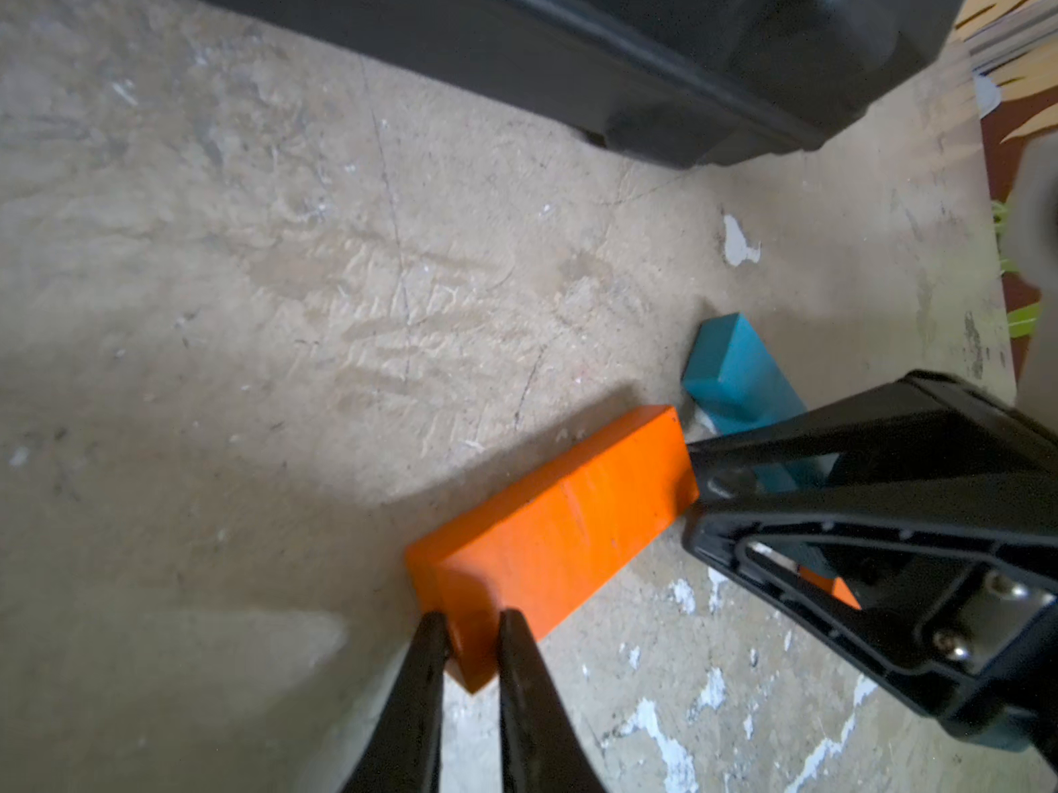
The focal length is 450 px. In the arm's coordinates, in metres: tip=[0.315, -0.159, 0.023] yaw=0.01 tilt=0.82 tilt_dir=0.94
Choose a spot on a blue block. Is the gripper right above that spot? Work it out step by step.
Blue block: pixel (735, 380)
Spot straight below the gripper: (477, 639)
Offset right in the picture ≈ 0.104 m
Offset up in the picture ≈ 0.059 m
Picture right, in the arm's axes = (cos(yaw), sin(yaw)) = (cos(0.01), sin(0.01)) = (1.000, 0.010)
Picture up, in the arm's axes = (-sin(yaw), cos(yaw)) = (-0.010, 1.000)
Move = offset right · picture right + offset up · picture up = 0.104 · (1.000, 0.010) + 0.059 · (-0.010, 1.000) = (0.103, 0.060) m
New position = tip + move = (0.315, -0.159) + (0.103, 0.060) = (0.418, -0.099) m
Distance to move = √(0.103² + 0.060²) = 0.119 m
Lined up (within 0.02 m)? 0.119 ≥ 0.02, so no
